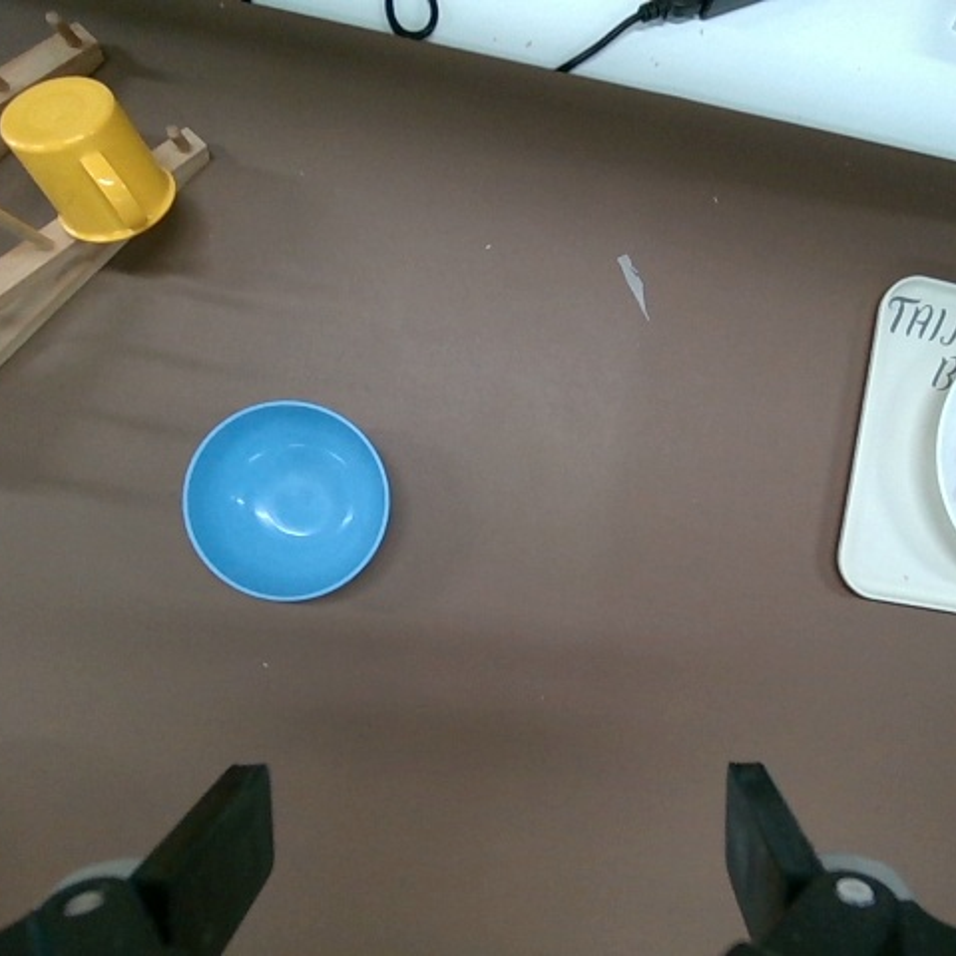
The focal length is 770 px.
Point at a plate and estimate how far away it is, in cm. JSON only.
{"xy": [285, 498], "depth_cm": 55.7}
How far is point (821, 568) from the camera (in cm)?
62.4
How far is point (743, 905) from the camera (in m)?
0.135
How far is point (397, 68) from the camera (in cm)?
57.7
